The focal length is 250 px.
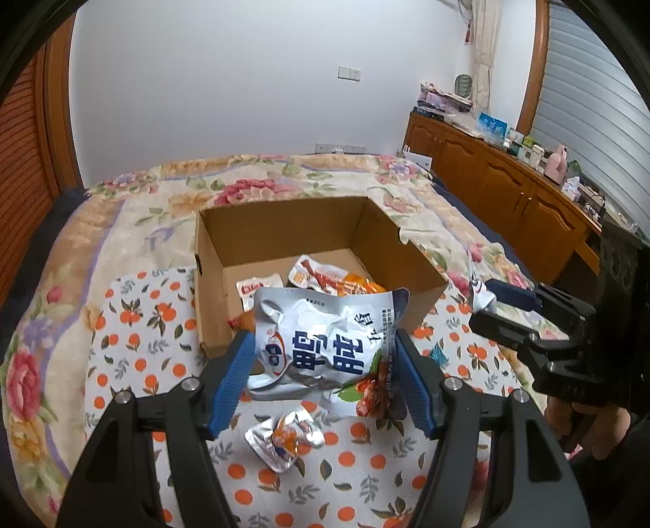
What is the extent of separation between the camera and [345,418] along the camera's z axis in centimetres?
27.8

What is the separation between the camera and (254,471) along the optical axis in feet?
0.69

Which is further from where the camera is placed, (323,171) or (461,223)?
(323,171)

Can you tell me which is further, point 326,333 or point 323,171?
point 323,171

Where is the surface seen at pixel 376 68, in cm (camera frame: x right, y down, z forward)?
(38.9, -145.1, 134.1)

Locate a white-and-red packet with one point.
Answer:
[258,286]

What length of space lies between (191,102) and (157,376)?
1592mm

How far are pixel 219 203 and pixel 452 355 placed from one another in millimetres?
660

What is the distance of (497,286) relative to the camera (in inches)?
7.21

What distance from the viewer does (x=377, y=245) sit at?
447mm

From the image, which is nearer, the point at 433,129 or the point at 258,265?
the point at 258,265

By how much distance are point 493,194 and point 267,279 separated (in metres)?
1.41

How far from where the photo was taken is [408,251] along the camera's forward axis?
372 mm

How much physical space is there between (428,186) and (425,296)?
843mm

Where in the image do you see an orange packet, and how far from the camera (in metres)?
(341, 282), 0.428 metres

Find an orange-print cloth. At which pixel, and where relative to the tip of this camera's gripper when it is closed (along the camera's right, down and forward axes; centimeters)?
(134,325), offset (-30.3, 5.5, 18.1)

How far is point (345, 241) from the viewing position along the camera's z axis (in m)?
0.51

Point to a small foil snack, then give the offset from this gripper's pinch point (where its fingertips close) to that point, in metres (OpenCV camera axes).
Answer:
(284, 439), offset (-0.043, 0.158, 0.104)

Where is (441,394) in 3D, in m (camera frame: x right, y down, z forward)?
(0.040, 0.042, 0.069)

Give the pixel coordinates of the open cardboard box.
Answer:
(211, 284)

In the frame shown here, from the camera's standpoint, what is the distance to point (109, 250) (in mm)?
416

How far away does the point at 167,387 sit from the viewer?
260mm
